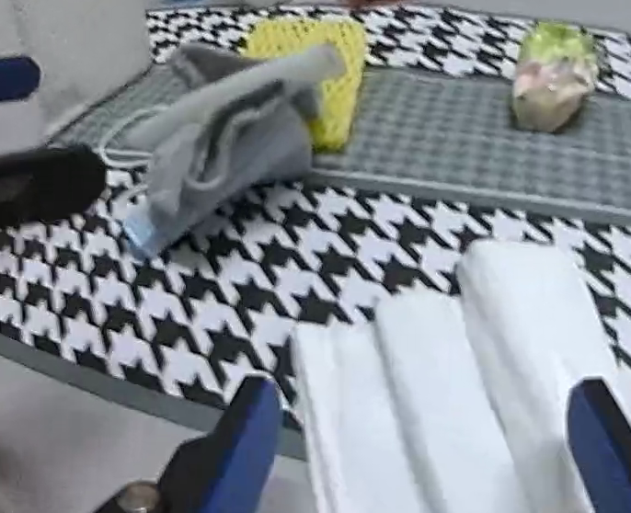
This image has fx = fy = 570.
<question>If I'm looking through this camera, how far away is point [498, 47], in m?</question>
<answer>0.345</answer>
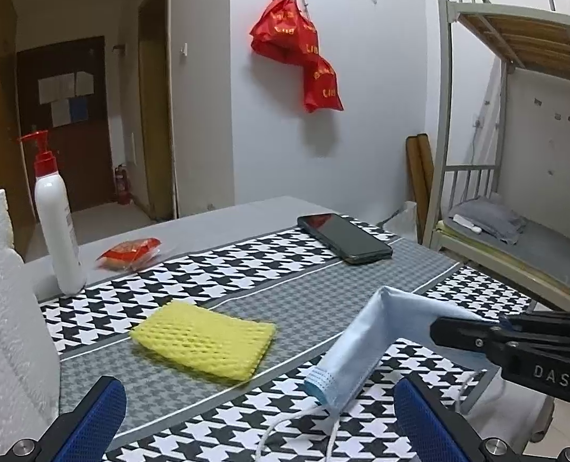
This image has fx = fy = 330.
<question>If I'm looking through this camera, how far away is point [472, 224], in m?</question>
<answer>1.363</answer>
